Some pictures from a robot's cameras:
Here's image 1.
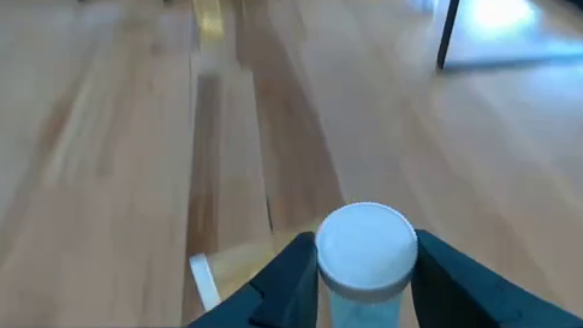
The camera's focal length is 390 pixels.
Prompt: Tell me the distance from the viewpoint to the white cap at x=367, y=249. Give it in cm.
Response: 9.3 cm

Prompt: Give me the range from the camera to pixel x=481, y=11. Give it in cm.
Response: 40.5 cm

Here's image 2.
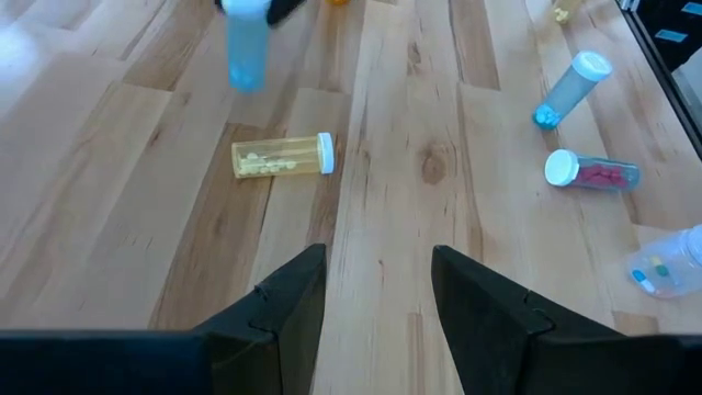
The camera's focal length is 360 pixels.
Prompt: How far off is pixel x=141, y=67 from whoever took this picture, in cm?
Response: 27.2 cm

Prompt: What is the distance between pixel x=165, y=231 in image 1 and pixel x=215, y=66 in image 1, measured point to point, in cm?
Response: 17.1 cm

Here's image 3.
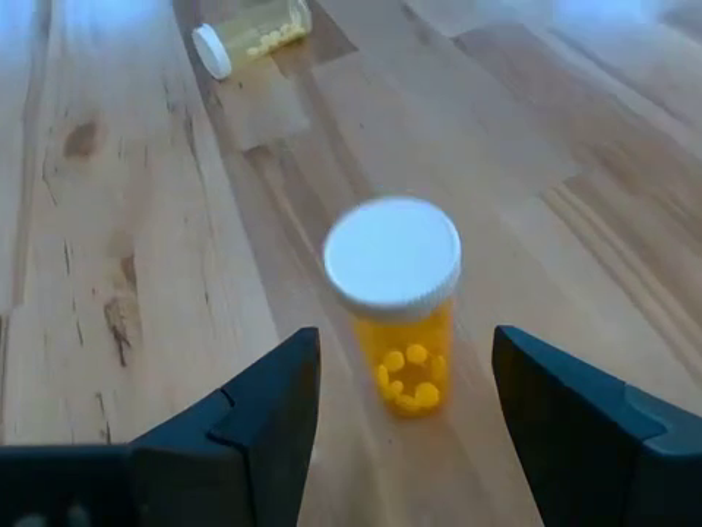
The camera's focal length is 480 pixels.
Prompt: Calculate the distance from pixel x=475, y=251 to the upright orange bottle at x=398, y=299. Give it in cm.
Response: 8.7 cm

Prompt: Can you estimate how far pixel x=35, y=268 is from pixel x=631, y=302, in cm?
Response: 21.9 cm

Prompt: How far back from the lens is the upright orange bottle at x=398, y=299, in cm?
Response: 8.3 cm

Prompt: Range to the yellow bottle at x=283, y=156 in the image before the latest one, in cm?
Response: 24.1 cm

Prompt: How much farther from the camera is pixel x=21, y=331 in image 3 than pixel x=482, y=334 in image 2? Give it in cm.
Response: 10.0 cm

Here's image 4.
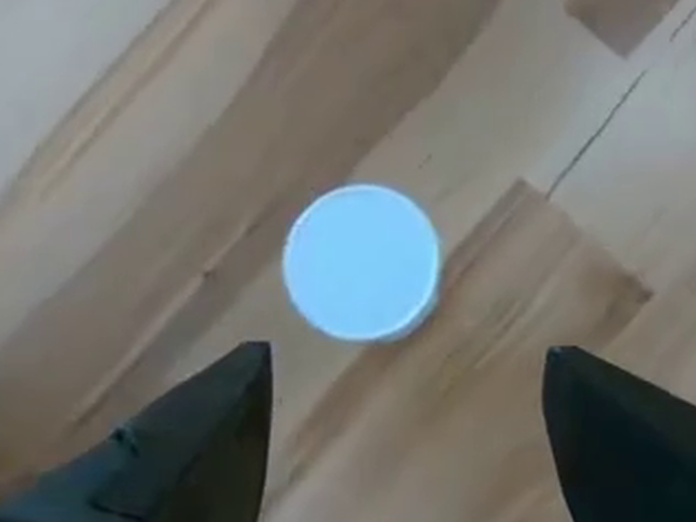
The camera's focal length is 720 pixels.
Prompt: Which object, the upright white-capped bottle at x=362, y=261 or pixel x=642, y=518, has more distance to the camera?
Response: the upright white-capped bottle at x=362, y=261

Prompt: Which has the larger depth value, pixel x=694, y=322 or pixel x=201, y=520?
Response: pixel x=694, y=322

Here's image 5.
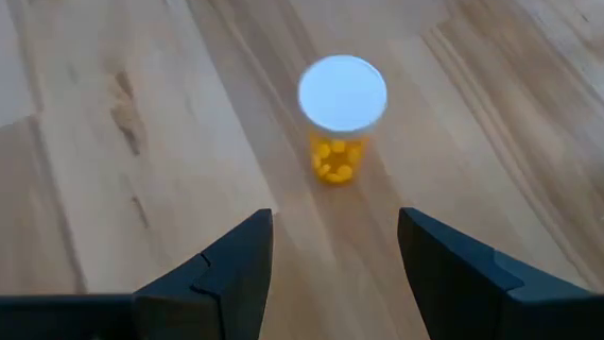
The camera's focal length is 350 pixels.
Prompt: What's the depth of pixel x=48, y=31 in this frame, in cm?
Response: 19.3 cm

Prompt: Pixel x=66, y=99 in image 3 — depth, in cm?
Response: 27.7 cm

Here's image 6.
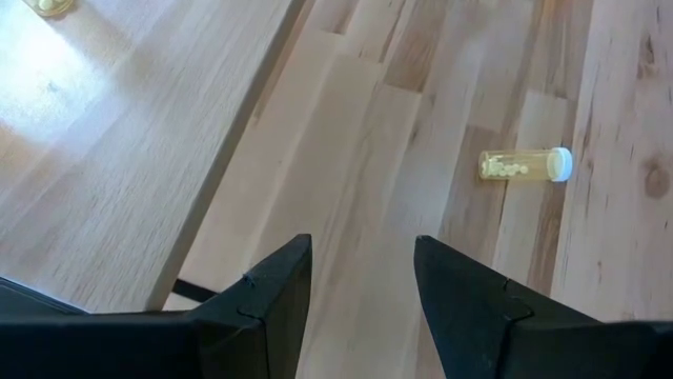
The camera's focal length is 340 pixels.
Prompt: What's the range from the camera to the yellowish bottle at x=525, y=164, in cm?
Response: 28.0 cm

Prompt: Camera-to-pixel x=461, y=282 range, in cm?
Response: 7.6 cm

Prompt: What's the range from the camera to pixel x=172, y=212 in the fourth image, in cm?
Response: 19.2 cm

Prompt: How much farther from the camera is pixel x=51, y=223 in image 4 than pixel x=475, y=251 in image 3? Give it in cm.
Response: 3.3 cm

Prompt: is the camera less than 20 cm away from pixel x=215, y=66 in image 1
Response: no

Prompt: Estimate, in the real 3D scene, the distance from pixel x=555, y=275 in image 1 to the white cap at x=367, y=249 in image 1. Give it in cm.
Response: 14.4 cm

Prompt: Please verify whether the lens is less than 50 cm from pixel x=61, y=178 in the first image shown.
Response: yes

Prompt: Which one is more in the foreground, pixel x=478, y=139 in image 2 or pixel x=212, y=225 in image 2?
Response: pixel x=212, y=225 in image 2

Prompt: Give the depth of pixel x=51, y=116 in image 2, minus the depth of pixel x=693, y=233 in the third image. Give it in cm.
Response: 8.6 cm

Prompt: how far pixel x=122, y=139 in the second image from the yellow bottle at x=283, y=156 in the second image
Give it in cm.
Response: 10.9 cm

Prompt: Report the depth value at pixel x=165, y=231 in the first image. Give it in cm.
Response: 21.0 cm

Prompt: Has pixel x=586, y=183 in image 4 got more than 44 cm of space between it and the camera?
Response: no

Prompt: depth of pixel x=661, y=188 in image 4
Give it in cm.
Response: 18.1 cm

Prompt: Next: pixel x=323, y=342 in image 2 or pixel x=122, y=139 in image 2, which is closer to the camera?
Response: pixel x=323, y=342 in image 2

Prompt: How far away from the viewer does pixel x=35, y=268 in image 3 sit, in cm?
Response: 19.4 cm

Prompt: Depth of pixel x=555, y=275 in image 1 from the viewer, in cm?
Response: 17.7 cm

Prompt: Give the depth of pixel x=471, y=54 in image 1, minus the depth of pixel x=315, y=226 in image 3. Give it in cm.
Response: 15.6 cm

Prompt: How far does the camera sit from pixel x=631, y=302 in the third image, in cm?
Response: 14.1 cm

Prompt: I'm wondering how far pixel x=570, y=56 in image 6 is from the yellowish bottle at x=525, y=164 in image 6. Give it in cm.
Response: 12.8 cm

